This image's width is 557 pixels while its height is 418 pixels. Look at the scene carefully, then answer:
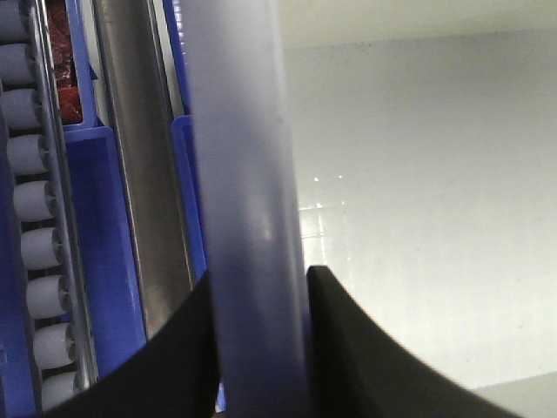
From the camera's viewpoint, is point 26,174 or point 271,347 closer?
point 271,347

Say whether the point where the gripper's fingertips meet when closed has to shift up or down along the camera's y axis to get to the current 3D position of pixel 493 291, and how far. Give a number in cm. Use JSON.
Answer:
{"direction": "down", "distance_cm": 4.2}

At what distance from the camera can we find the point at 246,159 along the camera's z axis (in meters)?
0.08

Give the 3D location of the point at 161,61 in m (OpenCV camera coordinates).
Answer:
(-0.080, -0.097, 0.320)

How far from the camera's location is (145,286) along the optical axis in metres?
0.29

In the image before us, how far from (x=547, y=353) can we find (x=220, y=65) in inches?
13.43

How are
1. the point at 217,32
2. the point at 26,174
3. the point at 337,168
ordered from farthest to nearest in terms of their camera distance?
the point at 26,174, the point at 337,168, the point at 217,32

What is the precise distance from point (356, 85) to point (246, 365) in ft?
0.80

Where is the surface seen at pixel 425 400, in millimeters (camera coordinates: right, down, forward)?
(23, 30, 62)

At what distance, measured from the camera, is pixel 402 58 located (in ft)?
0.98

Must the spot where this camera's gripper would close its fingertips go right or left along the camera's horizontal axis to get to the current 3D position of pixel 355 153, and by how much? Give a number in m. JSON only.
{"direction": "right", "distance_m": 0.060}

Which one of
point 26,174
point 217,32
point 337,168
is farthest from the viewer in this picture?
point 26,174

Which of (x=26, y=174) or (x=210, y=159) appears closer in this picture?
(x=210, y=159)

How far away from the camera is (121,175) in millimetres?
304

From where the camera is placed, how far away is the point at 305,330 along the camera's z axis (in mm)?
89

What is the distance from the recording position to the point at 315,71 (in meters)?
0.29

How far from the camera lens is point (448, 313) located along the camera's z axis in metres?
0.30

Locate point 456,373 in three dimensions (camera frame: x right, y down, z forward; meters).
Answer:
(0.135, 0.130, 0.306)

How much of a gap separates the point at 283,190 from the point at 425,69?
10.26 inches

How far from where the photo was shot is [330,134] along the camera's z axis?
294 mm

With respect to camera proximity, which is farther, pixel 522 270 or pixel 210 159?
pixel 522 270

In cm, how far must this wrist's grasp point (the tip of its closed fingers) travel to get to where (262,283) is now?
4.1

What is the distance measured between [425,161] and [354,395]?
0.839 feet

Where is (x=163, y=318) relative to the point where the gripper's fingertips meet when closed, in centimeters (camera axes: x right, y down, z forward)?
(-7.1, 5.6, 17.0)

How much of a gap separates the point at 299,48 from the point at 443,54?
0.341 ft

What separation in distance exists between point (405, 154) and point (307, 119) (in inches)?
2.83

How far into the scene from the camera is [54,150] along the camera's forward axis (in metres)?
0.34
